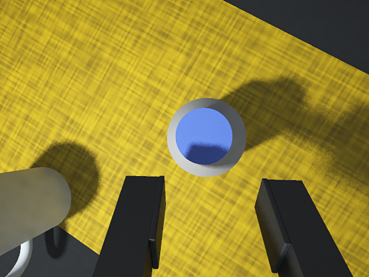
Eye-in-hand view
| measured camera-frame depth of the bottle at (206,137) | 5in |
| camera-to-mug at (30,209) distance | 8in |
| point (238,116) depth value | 6in |
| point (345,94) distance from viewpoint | 8in |
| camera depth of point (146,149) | 9in |
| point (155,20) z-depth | 9in |
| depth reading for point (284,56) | 9in |
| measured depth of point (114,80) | 10in |
